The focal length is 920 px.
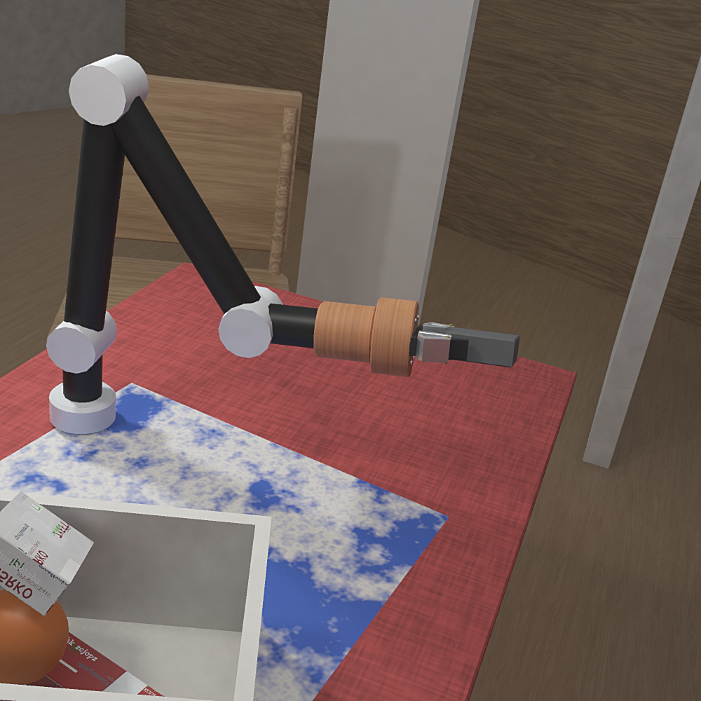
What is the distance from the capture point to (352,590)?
85.8 cm

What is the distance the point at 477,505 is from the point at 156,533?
39.3cm

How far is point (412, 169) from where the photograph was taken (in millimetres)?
2415

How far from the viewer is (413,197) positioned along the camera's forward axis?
8.020 ft

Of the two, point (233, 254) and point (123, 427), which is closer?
point (233, 254)

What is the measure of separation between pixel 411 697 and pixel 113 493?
0.37m

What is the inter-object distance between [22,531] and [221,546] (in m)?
0.16

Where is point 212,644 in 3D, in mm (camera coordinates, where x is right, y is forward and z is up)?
(-116, 774, -247)

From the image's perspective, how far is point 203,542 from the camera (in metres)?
0.74

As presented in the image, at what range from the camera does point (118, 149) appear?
0.88 metres

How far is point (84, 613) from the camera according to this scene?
77.8cm

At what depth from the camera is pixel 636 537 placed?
2106mm

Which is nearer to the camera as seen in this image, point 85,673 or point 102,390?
point 85,673

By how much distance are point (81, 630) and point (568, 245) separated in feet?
9.68

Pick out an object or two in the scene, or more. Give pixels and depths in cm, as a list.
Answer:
- block [488, 346]: 89.8 cm

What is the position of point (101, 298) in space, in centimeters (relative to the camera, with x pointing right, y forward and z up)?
(-25.9, 96.1, 5.4)

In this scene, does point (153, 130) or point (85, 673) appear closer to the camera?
point (85, 673)

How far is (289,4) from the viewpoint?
397.7 cm
